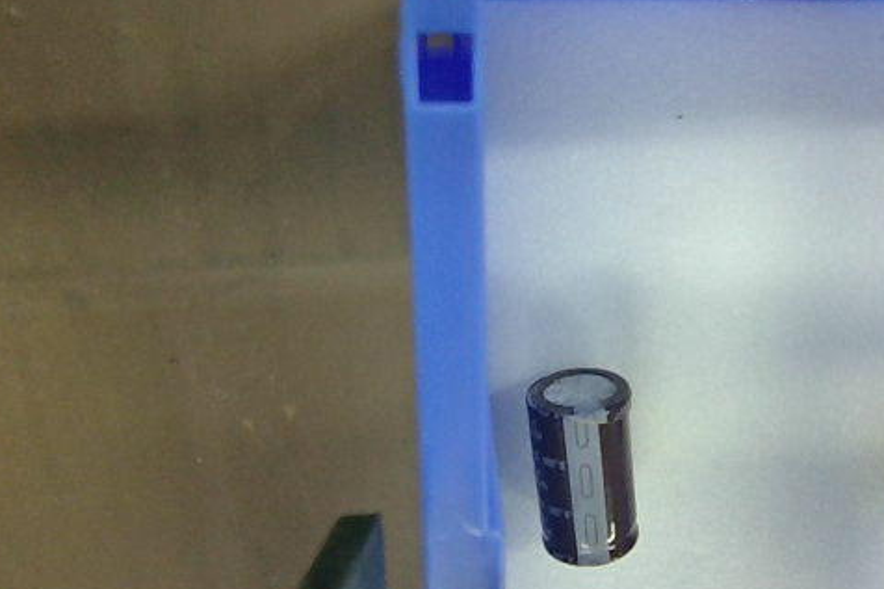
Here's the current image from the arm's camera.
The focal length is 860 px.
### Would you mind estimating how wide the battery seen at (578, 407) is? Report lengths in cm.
2.8 centimetres

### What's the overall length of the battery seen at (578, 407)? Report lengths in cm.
5.9 centimetres

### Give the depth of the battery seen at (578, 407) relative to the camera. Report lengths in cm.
25.0 centimetres

